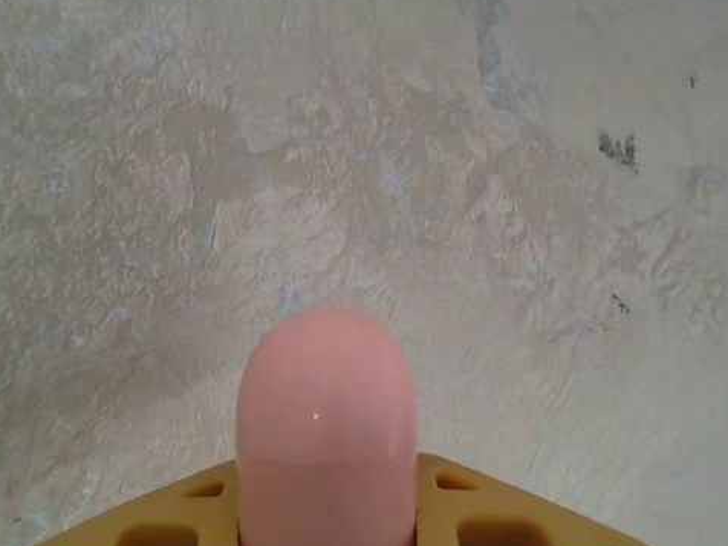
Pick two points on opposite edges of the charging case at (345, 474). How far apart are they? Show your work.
Physical span ≈ 1.9 cm
Edges: (239, 474), (415, 474)
Span in pixels = 415 - 239 = 176 px
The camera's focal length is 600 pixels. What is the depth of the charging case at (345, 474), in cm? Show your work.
Depth = focal length * physical span / span in pixels = 600 * 1.9 / 176 = 6.5 cm
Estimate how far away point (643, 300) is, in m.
0.255
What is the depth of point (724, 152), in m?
0.329
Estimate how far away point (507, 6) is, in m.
0.247
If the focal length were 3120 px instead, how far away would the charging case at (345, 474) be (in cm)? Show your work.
Depth = focal length * physical span / span in pixels = 3120 * 1.9 / 176 = 33.7 cm
